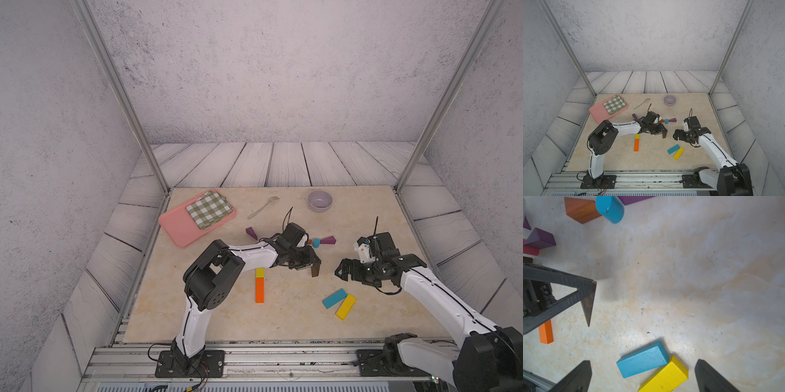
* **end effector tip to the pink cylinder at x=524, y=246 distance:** 33.4 centimeters.
